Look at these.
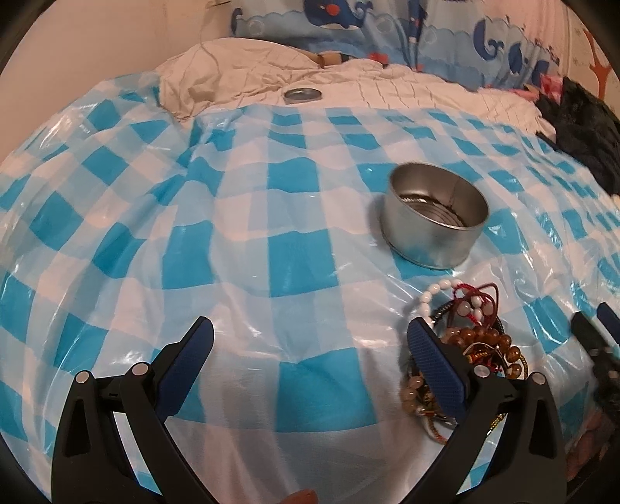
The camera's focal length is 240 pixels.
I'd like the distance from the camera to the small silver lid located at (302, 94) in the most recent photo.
approximately 54.0 centimetres
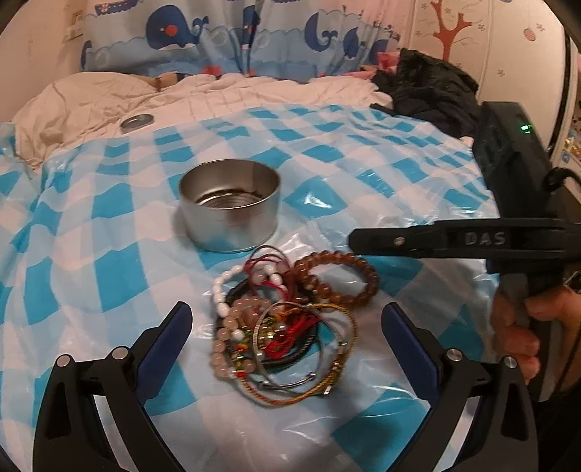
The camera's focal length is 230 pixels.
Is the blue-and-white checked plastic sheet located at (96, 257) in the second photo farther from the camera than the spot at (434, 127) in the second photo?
no
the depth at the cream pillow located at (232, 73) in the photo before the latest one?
approximately 59.2 centimetres
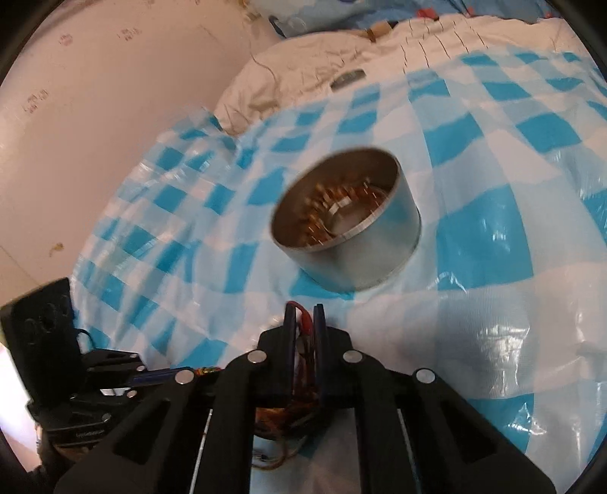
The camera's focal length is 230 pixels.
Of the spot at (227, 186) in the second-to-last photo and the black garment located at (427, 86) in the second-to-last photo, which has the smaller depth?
the spot at (227, 186) in the second-to-last photo
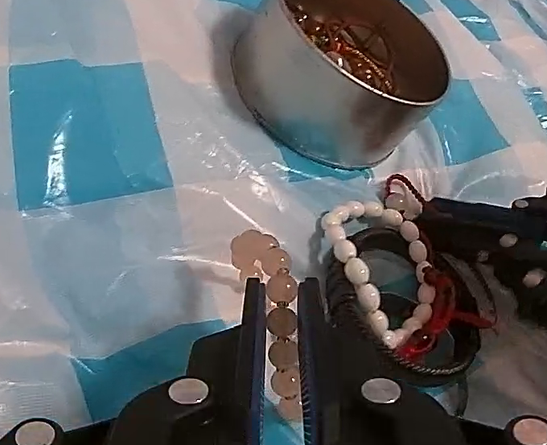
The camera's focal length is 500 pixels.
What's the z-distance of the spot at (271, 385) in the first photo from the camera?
approximately 13.1 centimetres
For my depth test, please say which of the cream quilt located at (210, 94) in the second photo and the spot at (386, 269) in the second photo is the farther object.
the cream quilt located at (210, 94) in the second photo
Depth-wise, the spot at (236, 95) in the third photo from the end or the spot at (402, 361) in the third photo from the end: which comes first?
the spot at (402, 361) in the third photo from the end
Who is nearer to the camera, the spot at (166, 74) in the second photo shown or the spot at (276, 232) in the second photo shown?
the spot at (276, 232) in the second photo shown
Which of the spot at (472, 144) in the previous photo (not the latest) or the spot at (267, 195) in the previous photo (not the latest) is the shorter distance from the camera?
the spot at (472, 144) in the previous photo (not the latest)
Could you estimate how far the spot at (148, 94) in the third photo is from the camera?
approximately 60.4 centimetres
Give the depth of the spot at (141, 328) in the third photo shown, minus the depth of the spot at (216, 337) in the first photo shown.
13.1 centimetres
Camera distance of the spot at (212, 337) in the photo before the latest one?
approximately 20.8 centimetres
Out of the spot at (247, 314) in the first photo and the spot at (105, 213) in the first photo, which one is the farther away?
the spot at (105, 213) in the first photo
